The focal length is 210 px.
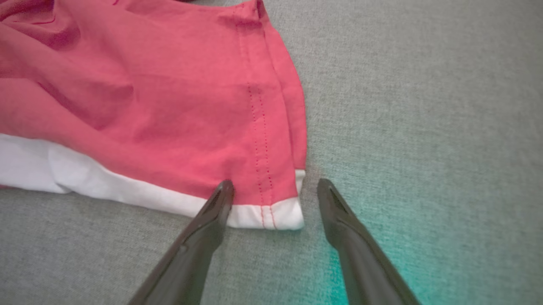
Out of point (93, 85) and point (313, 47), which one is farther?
point (313, 47)

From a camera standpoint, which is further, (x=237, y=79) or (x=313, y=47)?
(x=313, y=47)

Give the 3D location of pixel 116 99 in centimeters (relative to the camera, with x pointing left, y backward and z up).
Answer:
(8.8, -11.6, 4.0)

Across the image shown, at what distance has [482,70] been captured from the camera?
0.404ft

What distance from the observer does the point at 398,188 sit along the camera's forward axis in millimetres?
99

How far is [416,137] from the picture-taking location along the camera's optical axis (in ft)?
0.35

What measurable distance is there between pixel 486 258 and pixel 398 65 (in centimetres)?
11.3

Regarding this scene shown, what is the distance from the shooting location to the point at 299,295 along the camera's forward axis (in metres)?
0.09

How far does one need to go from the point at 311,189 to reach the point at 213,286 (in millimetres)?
63

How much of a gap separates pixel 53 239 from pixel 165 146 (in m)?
0.08

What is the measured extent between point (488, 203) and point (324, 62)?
114 mm

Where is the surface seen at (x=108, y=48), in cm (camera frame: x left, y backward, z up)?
(10.0, -12.4, 7.5)

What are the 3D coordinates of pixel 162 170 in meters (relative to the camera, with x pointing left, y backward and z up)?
(0.055, -0.105, 0.000)

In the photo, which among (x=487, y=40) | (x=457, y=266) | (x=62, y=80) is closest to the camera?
(x=457, y=266)

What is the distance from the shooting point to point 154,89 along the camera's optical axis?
0.359 ft

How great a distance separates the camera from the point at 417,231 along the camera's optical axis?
9.2cm

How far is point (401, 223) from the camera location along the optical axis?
0.09 metres

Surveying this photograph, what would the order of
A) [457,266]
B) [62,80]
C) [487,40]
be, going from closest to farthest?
[457,266] → [62,80] → [487,40]

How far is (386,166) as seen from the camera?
10.3 centimetres

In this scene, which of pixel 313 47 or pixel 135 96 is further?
pixel 313 47

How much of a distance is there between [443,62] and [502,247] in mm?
110

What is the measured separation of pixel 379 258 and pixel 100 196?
0.13 meters

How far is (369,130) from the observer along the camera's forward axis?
111mm
